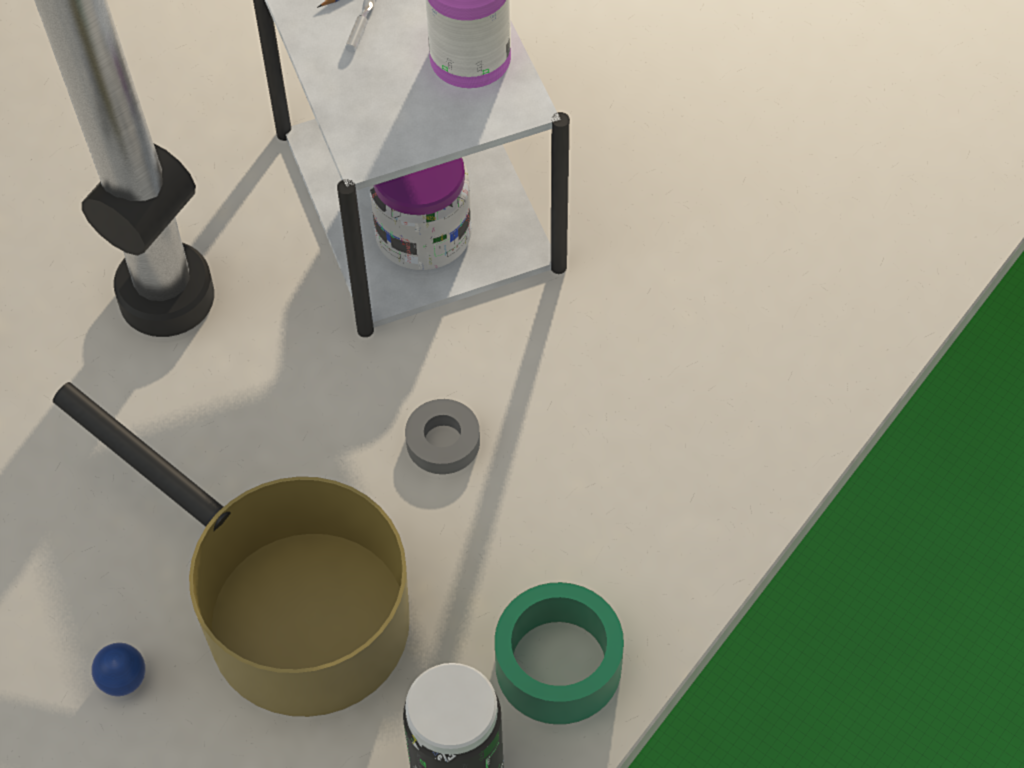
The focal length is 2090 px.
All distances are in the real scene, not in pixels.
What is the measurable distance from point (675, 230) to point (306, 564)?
466mm

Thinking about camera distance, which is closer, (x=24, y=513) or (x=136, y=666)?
(x=136, y=666)

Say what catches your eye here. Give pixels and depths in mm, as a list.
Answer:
- jar (453, 720): 1517 mm

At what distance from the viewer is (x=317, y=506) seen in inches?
67.48

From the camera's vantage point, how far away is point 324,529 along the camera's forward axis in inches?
68.78

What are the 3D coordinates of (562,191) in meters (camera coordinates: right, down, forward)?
(0.043, -0.164, 1.783)

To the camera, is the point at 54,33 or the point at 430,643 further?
the point at 430,643

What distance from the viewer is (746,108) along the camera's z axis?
78.15 inches

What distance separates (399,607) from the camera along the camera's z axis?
1.626 metres

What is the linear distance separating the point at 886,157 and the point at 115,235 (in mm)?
717

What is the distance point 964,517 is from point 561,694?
40.35 inches

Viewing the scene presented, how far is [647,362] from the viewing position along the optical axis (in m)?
1.842

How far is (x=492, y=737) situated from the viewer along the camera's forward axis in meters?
1.530

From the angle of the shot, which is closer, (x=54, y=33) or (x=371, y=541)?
(x=54, y=33)

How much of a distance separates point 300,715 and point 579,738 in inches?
8.80

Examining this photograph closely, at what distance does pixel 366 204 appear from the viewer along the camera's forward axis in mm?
1922

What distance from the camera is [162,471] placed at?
1672mm

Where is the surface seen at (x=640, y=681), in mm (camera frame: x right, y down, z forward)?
(104, 240, 1687)
